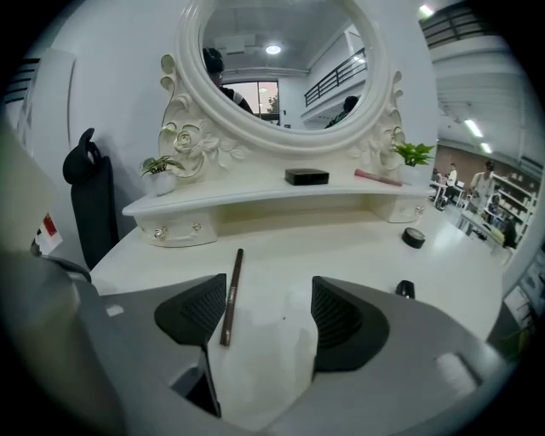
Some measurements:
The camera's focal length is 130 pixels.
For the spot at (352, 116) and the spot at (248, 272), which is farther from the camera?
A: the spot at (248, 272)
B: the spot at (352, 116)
B
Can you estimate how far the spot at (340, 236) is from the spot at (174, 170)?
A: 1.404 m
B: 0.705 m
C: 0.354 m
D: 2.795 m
C
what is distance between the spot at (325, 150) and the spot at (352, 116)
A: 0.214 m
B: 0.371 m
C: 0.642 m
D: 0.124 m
D
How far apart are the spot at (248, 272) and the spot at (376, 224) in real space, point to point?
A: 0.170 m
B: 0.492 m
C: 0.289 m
C
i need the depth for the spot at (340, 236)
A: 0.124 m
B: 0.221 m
B
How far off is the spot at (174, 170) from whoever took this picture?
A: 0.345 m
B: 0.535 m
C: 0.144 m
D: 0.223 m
D
